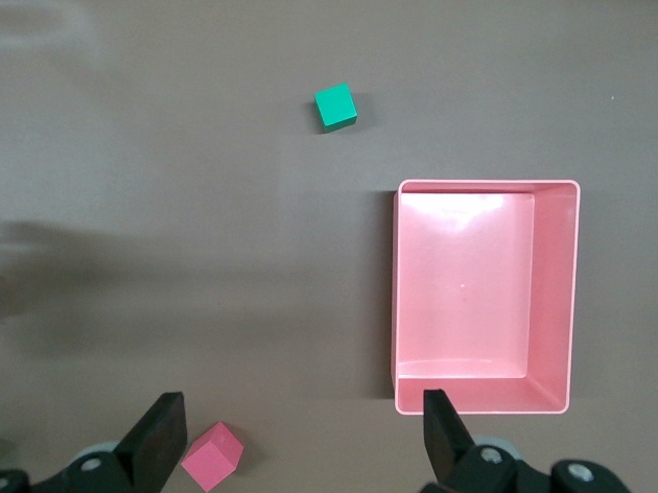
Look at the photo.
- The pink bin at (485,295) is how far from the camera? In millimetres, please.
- ~634 mm
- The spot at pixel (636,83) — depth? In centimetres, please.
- ~60.6 cm
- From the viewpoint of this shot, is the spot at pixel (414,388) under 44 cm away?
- nope
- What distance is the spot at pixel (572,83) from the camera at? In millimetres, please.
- ~608 mm
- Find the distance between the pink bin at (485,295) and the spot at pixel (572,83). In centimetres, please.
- ~34.9 cm
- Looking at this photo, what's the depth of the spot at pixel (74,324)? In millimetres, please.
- ~646 mm
